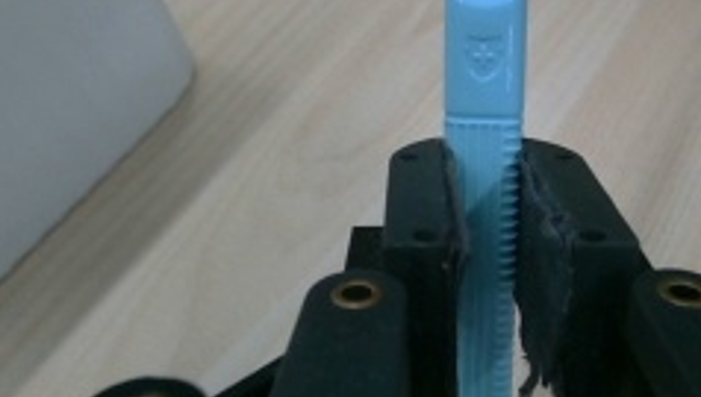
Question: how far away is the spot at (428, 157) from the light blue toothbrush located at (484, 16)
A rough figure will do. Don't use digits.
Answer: two centimetres

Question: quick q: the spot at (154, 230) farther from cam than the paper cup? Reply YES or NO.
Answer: no paper cup visible

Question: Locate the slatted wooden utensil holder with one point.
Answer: not in frame

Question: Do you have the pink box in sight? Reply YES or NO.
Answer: NO

